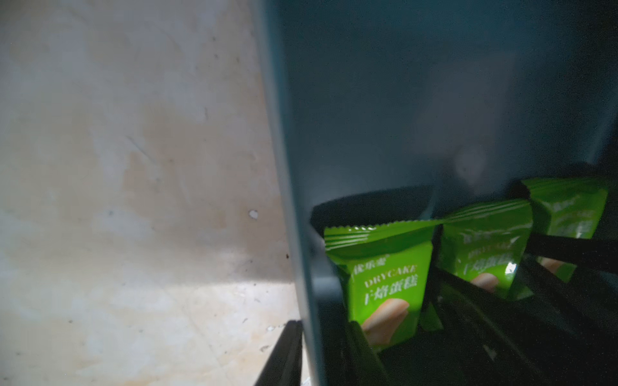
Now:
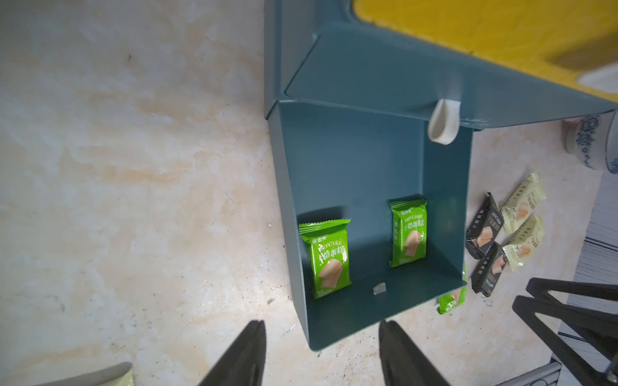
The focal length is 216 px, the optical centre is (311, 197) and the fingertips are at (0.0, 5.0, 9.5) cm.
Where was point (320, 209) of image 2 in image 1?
[367, 195]
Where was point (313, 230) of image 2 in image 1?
[355, 243]
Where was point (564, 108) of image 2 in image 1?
out of view
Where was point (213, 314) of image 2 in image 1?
[157, 374]
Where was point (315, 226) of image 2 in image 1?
[361, 234]
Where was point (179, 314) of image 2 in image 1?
[87, 379]
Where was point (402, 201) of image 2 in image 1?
[551, 180]
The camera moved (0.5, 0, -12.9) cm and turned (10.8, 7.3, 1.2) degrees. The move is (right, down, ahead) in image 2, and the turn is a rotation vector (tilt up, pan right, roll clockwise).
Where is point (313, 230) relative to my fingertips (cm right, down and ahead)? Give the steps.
Same point in image 1: (355, 243)
Lens distortion: small
With the camera's turn undone = (355, 243) rotated by (-10.8, -7.3, -1.2) degrees = (330, 286)
Disparity in y = 286 - 230 = 56 px
Pixels from centre = 286 - 197 = 89 px
Depth = (focal length * move down - pixels from centre * move ahead) / disparity = (216 * 0 - 89 * (-12.9)) / 56 = (0 - (-1148.1)) / 56 = 1148.1 / 56 = 20.5 cm
Right of the camera ~ 0.1 cm
Down from the camera ~ 2.9 cm
Offset = (right, down, depth) - fingertips = (0.1, 2.9, 20.5) - (0.0, 5.0, 9.5) = (0.1, -2.1, 11.0) cm
Would closing now pinch that exact spot? no
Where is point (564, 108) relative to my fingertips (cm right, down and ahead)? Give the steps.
Same point in image 1: out of view, so can't triangulate
Estimated depth ~ 12.2 cm
Right of the camera ~ 14.3 cm
Down from the camera ~ -4.8 cm
Offset = (right, down, depth) - fingertips = (14.3, -4.8, 12.2) - (0.0, 5.0, 9.5) = (14.3, -9.8, 2.7) cm
Would closing now pinch that exact spot? no
